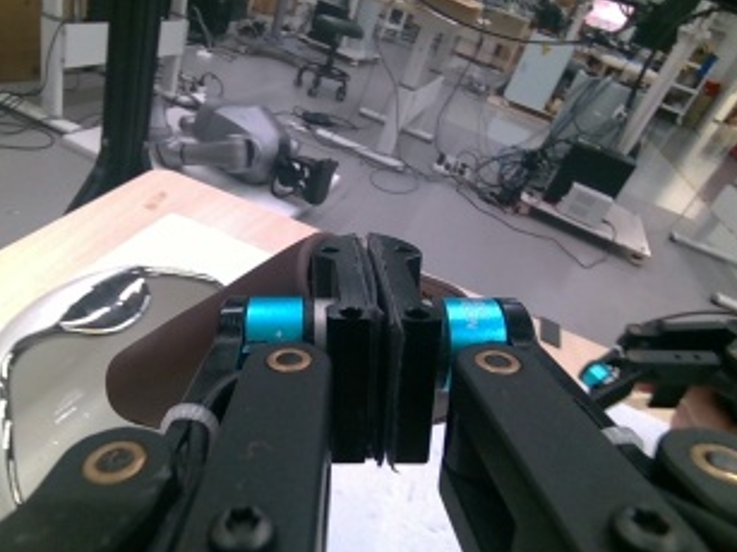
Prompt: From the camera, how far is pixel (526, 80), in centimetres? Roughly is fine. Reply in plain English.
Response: The depth of pixel (526, 80) is 427 centimetres.

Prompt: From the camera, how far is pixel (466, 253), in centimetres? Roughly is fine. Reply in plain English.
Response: The depth of pixel (466, 253) is 205 centimetres.

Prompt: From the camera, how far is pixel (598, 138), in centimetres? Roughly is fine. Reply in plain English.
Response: The depth of pixel (598, 138) is 261 centimetres.

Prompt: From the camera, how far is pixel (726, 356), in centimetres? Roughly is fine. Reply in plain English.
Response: The depth of pixel (726, 356) is 31 centimetres.

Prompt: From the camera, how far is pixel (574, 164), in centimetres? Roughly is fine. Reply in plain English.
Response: The depth of pixel (574, 164) is 251 centimetres.

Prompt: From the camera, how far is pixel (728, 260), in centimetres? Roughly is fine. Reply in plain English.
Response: The depth of pixel (728, 260) is 288 centimetres.

